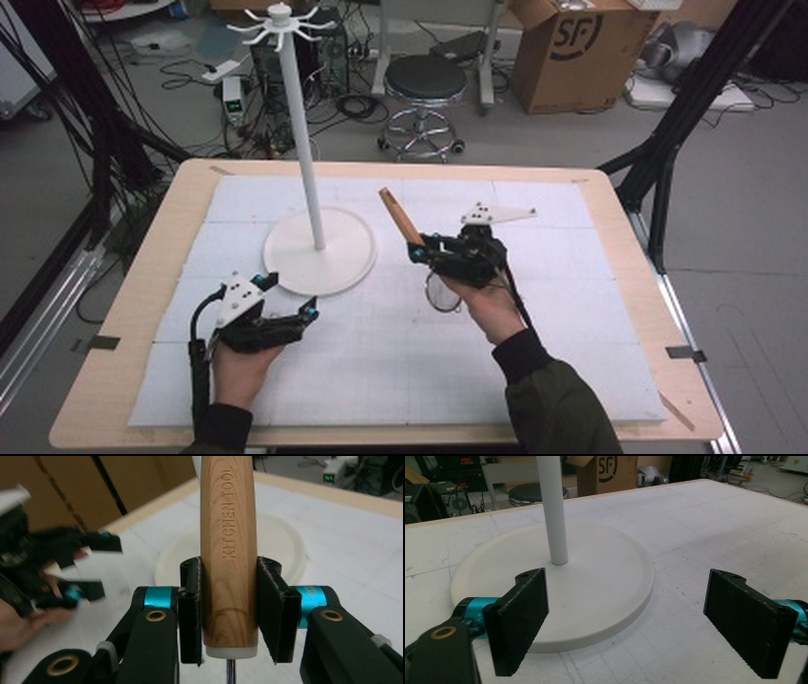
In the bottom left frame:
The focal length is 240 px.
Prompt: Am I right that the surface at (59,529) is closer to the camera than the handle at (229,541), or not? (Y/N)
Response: N

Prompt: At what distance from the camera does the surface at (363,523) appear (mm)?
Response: 323 mm

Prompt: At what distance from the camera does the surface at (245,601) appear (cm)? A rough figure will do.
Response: 8 cm

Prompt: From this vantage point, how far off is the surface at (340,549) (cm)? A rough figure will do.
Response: 30 cm

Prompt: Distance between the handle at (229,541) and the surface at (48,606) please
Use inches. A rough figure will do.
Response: 8 in

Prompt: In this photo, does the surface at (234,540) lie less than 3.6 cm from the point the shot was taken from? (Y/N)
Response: N

